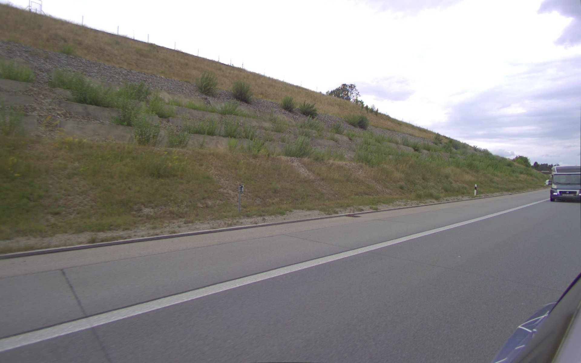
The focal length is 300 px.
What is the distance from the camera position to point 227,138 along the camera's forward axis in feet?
63.3

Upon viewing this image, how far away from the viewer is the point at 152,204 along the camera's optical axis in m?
9.73

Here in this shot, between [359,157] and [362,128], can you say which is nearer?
[359,157]

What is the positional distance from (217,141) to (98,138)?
7265 mm

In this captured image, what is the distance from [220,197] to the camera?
38.3 ft

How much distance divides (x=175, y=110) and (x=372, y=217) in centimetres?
1622

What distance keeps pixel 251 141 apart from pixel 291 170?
15.6 feet

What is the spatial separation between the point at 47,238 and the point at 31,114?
361 inches

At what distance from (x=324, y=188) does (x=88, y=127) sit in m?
12.1

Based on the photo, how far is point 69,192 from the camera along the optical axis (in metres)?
8.95

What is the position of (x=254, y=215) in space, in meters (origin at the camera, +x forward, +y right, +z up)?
(10.82, -1.14, -1.30)

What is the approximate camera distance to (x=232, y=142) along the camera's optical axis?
16693mm

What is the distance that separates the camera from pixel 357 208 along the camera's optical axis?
45.9 ft

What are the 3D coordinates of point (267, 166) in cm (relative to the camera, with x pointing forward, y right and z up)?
(1618, -106, 58)

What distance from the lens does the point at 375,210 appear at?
14.3 m

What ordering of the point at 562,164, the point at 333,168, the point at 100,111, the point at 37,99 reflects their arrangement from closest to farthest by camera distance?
the point at 37,99 < the point at 100,111 < the point at 333,168 < the point at 562,164

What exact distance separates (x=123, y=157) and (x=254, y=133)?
35.5 ft

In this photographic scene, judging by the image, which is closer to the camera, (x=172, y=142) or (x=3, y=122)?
(x=3, y=122)

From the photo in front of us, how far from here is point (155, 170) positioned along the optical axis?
37.5ft

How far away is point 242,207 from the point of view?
37.8ft

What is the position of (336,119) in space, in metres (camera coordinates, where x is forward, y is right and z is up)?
(44.73, 7.50, 8.48)

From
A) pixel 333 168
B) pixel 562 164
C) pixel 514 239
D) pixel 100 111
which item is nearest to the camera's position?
pixel 514 239

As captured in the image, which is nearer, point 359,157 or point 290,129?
point 359,157
